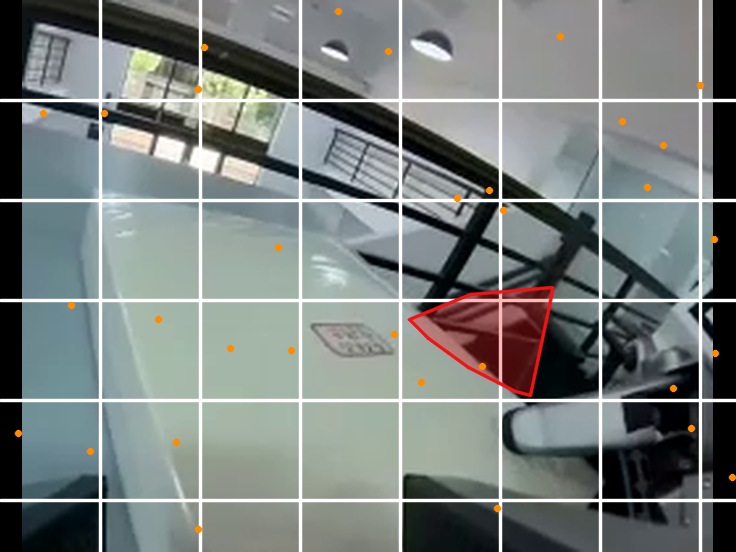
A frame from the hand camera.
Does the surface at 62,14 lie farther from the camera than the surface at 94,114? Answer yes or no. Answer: no
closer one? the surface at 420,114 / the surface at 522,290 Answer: surface at 522,290
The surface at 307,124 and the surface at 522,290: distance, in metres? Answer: 4.6
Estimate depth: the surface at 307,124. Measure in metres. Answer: 6.8
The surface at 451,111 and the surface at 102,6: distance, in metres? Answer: 5.7
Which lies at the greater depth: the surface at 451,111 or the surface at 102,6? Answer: surface at 451,111
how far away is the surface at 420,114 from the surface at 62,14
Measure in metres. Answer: 6.0
